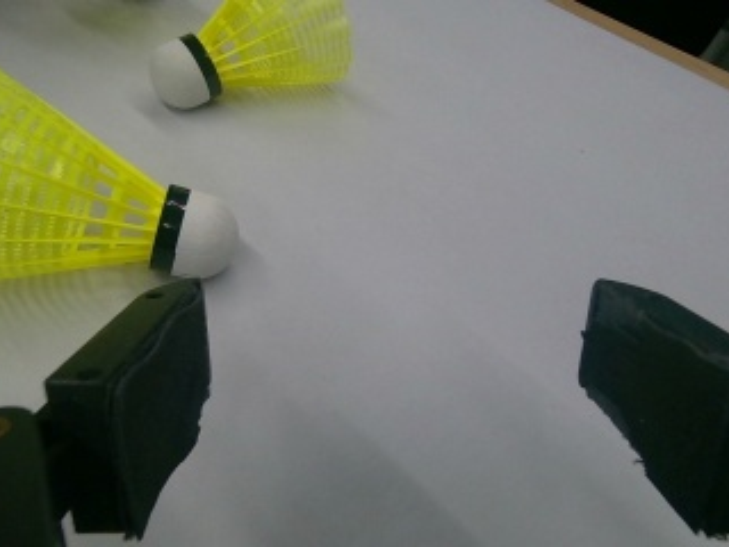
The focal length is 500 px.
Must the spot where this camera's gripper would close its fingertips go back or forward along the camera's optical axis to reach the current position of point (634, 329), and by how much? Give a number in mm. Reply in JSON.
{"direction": "back", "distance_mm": 31}

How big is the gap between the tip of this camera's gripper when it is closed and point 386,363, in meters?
0.041

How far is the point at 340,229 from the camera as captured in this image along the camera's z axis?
0.182 m

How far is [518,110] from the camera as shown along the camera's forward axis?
263mm

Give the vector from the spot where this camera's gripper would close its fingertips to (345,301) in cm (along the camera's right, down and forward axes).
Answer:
(-1.2, 0.3, 4.8)

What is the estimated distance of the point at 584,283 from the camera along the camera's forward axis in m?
0.186

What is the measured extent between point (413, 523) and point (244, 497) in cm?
4.1

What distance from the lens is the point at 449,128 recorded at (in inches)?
9.41

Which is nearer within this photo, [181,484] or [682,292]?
[181,484]

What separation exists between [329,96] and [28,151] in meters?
0.148

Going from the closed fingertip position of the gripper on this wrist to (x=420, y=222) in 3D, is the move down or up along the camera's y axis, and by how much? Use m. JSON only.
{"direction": "up", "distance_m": 0.026}

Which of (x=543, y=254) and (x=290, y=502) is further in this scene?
(x=543, y=254)

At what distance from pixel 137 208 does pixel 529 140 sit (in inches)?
7.34

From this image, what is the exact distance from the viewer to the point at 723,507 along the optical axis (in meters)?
0.068

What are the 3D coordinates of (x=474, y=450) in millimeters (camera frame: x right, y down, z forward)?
(30, 48, 136)

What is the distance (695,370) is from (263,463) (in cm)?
9.5

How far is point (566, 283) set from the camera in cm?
18.4

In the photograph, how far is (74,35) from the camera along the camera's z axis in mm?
235

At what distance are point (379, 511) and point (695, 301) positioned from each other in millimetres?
150

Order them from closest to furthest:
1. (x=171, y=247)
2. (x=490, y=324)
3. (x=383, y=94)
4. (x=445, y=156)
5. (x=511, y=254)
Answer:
(x=171, y=247) < (x=490, y=324) < (x=511, y=254) < (x=445, y=156) < (x=383, y=94)

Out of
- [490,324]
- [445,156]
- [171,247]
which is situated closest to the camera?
[171,247]

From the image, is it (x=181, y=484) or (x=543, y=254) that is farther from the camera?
(x=543, y=254)

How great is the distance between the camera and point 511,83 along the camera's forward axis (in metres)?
0.282

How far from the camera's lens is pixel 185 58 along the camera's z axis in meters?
0.194

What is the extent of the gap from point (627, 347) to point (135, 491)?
0.078 m

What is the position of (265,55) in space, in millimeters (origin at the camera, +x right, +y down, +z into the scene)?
(-42, -92, 209)

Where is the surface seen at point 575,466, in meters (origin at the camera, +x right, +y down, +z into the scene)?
(0.059, 0.054, 0.139)
